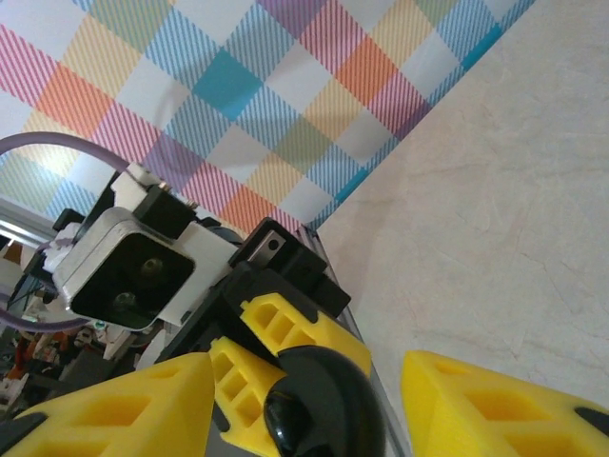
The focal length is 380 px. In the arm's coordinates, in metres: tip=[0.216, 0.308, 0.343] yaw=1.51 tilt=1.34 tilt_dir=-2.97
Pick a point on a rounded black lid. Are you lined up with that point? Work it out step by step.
Rounded black lid: pixel (331, 395)
Where the gripper would land if lowered vertically: (344, 388)
Error right in the image ≈ -0.005 m
Error up in the image ≈ 0.000 m
Image right, in the arm's axes = (cos(yaw), sin(yaw)) = (cos(1.51), sin(1.51)) = (0.061, 0.998)
Image up, in the arm's axes = (-sin(yaw), cos(yaw)) = (-0.998, 0.061)
Move = error right × image right + error up × image up = -0.005 × (0.061, 0.998) + 0.000 × (-0.998, 0.061) = (0.000, -0.005) m
Goal = tip + move = (0.216, 0.308) + (0.000, -0.005) = (0.216, 0.303) m
Distance to move = √(0.000² + (-0.005)²) = 0.005 m
Lined up (within 0.02 m)? 0.005 < 0.02, so yes
